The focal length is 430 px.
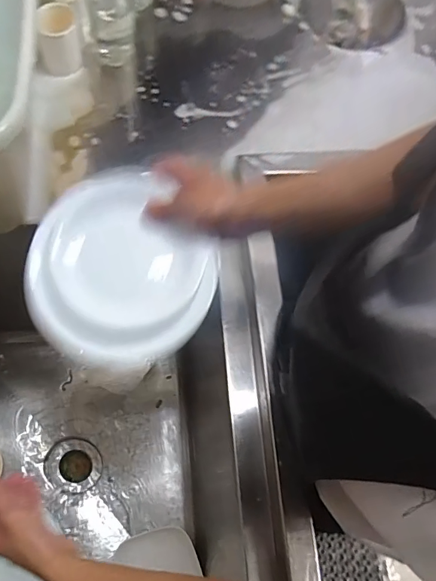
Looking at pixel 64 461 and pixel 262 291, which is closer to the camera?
pixel 262 291

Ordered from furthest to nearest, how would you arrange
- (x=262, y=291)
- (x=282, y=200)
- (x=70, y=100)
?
(x=70, y=100) > (x=262, y=291) > (x=282, y=200)

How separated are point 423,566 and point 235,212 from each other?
1.288 feet

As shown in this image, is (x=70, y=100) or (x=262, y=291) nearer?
(x=262, y=291)

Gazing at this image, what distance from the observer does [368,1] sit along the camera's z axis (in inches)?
38.45

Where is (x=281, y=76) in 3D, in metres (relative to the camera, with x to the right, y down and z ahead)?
(0.080, -0.311, 0.854)

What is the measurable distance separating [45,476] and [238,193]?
639 mm

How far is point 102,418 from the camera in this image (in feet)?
2.78

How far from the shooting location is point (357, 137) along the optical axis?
85.4cm

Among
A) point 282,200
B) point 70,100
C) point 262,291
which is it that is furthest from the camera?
point 70,100

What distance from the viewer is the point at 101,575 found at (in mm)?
336

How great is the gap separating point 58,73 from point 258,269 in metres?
0.47

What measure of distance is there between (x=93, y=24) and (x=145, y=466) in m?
0.76

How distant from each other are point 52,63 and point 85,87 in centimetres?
5.7

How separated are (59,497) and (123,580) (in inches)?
19.45

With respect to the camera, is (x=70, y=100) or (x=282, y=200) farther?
(x=70, y=100)

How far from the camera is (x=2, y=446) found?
79.5 centimetres

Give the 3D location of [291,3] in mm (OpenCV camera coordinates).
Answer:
(96, -445, 941)

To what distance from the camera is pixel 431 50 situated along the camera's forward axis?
0.94 meters

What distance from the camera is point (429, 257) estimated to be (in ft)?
0.91

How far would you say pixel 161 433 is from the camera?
2.821 feet

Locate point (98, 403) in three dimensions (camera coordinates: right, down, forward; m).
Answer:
(-0.264, 0.252, 0.864)

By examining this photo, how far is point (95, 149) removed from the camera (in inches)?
28.52
